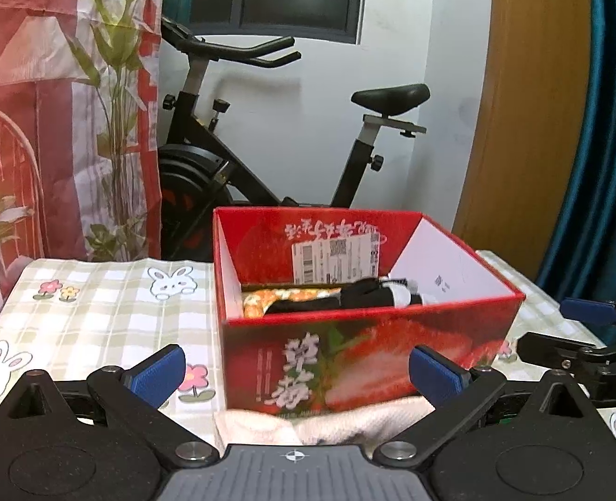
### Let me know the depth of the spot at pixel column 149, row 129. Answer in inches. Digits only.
34.3

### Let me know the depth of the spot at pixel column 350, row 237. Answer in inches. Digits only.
19.1

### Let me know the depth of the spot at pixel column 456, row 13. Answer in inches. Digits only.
35.0

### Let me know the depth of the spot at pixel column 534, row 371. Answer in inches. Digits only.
14.9

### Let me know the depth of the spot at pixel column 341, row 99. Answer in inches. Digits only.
49.4

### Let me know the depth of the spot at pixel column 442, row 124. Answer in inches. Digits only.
42.1

